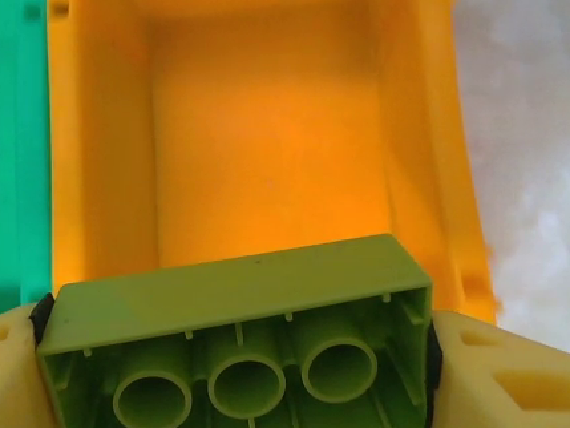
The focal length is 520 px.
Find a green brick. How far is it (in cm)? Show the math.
Location: (281, 354)
Edges: (51, 393), (425, 333)
Apparent size = sqrt((425 - 51)^2 + (393 - 333)^2) = 379 px
Real size ≈ 5.6 cm
Depth = focal length * real size / apparent size = 520 * 5.6 / 379 = 7.7 cm
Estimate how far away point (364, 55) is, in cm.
22.4
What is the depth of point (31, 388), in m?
0.069
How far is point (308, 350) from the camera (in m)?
0.078
